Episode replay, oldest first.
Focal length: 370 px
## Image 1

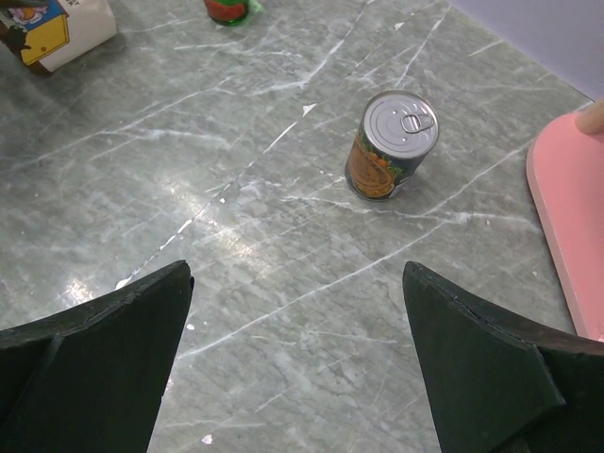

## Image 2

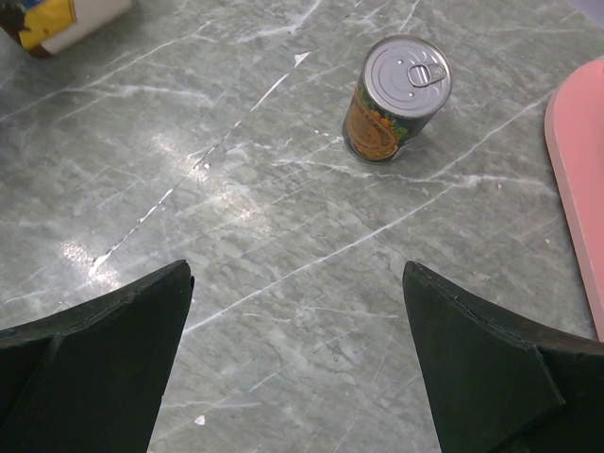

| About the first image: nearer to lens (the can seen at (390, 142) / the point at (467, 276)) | the can seen at (390, 142) |
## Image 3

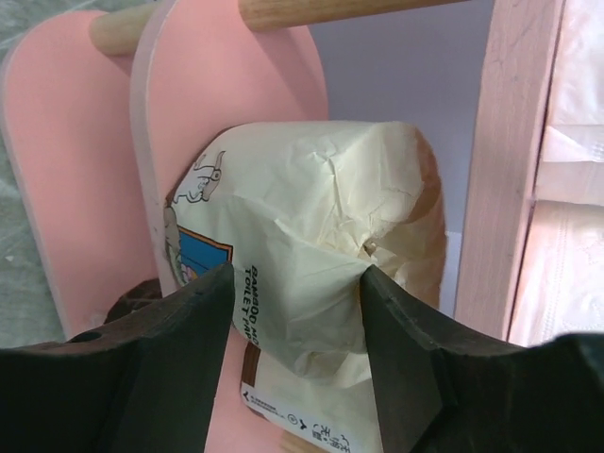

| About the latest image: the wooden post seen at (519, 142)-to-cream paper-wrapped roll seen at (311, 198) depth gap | 1.2 inches |
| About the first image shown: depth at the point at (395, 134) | 13.6 inches |
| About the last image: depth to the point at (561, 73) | 4.8 inches |
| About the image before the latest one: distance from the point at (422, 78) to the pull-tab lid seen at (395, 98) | 1.2 inches |
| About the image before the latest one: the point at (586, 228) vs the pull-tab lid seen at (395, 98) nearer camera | the pull-tab lid seen at (395, 98) |
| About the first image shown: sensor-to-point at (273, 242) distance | 16.3 inches |
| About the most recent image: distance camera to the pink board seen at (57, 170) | 11.8 inches |
